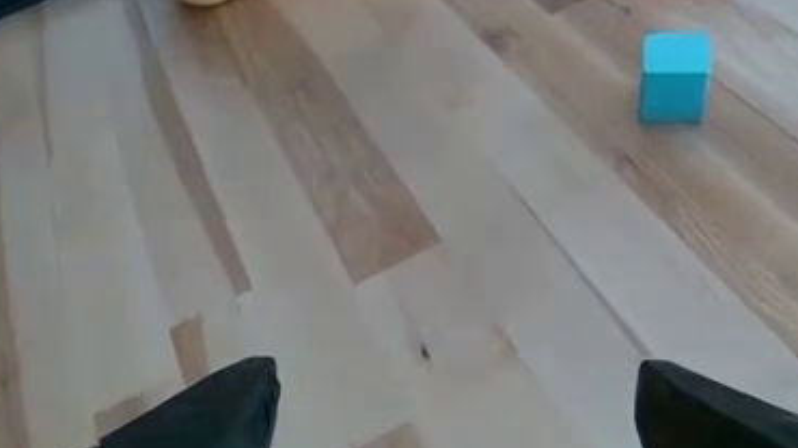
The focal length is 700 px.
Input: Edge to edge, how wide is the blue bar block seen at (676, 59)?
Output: 3.0 centimeters
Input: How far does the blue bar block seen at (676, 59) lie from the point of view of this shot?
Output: The depth is 33.1 centimeters.
